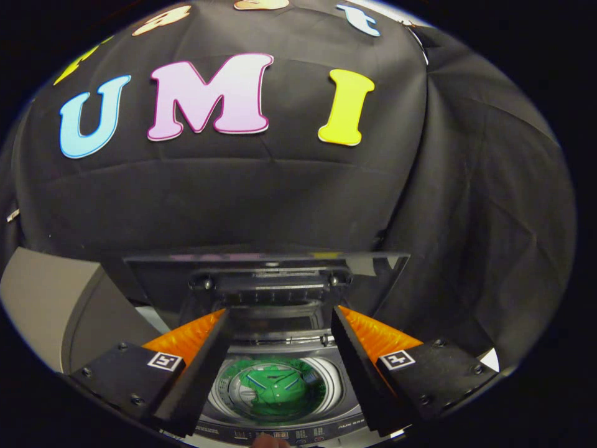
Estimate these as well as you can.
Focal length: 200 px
**Point (x=377, y=246) vs point (x=165, y=249): is the first one nearer the camera? True or false?**
false

**How far away from the viewer does point (x=399, y=354) sit? Tell me briefly.**
The image puts point (x=399, y=354) at a depth of 67 mm.

**Need depth of point (x=209, y=322) from the camera. Use a full sentence.**
Relative to the camera, point (x=209, y=322) sits at a depth of 116 mm.

**For point (x=336, y=234) and point (x=199, y=127), how much farther from the camera is the first? Use a full sentence.**
The camera's distance to point (x=336, y=234) is greater than its distance to point (x=199, y=127) by 377 mm.

